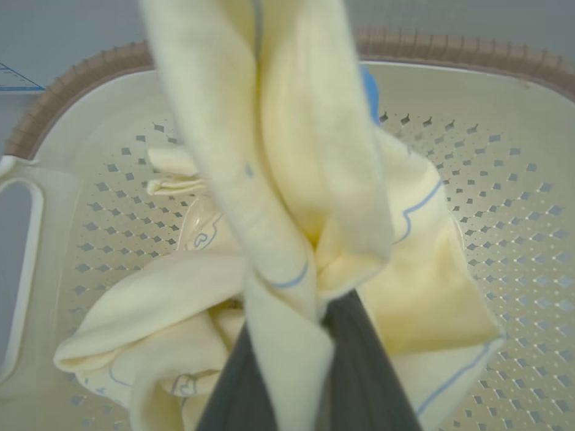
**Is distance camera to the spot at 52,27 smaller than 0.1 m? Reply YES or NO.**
NO

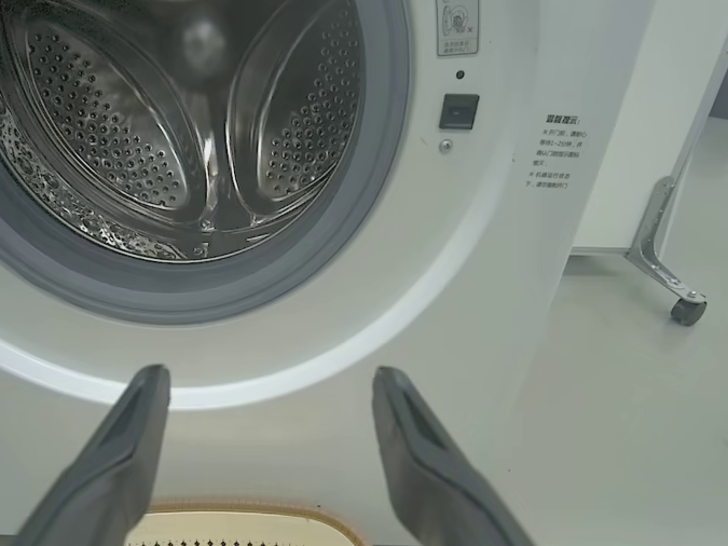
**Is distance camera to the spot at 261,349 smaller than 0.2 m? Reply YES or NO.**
NO

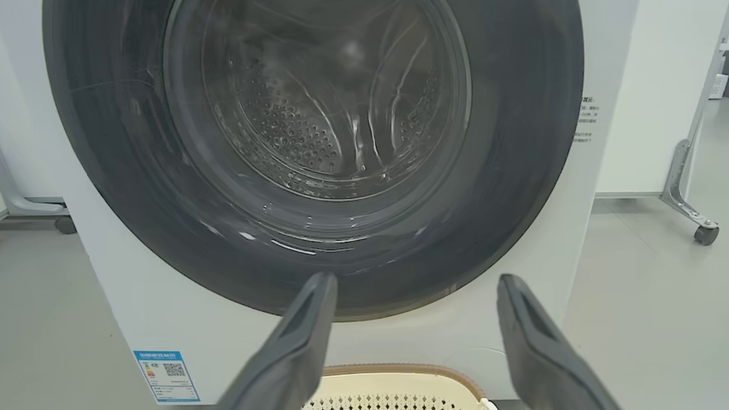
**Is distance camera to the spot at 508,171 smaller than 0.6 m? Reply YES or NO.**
YES

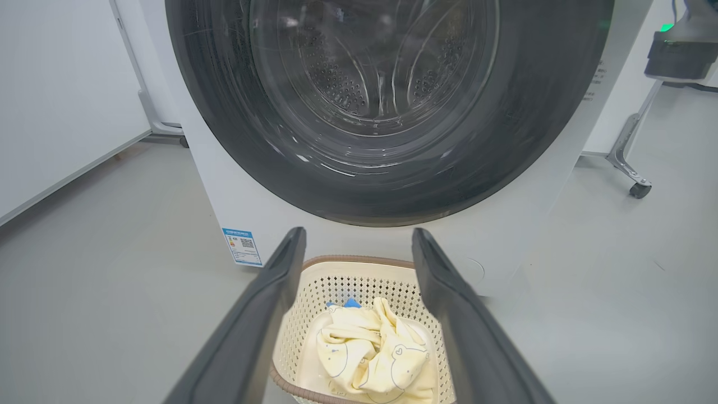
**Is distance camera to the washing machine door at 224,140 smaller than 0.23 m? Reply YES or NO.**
NO

